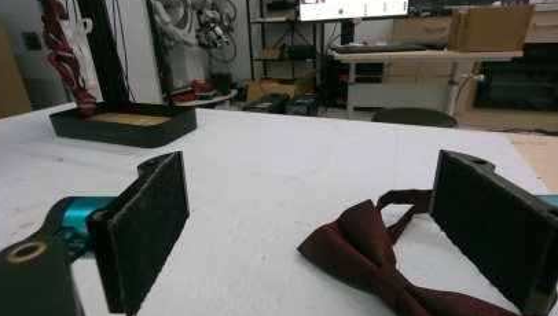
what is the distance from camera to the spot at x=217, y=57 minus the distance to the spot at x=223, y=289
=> 128.1 inches behind.
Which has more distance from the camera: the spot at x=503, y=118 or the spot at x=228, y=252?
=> It's the spot at x=503, y=118.
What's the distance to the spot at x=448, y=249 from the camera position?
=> Its depth is about 7.5 inches.
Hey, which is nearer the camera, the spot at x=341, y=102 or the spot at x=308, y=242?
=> The spot at x=308, y=242 is nearer the lens.
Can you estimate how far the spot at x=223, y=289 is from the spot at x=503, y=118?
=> I get 105.4 inches.
